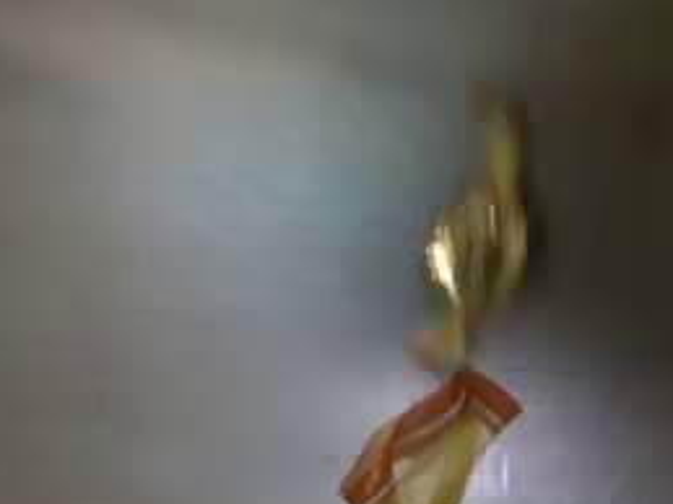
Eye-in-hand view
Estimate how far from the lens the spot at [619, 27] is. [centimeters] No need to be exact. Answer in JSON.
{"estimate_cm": 16}
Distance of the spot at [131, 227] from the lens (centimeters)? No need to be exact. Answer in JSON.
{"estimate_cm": 19}
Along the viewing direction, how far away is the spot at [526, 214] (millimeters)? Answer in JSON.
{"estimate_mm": 173}
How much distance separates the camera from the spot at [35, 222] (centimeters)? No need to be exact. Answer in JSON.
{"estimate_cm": 19}
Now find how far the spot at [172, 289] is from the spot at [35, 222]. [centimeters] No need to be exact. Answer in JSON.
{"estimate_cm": 3}
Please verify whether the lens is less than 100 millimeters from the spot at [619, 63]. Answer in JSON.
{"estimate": false}
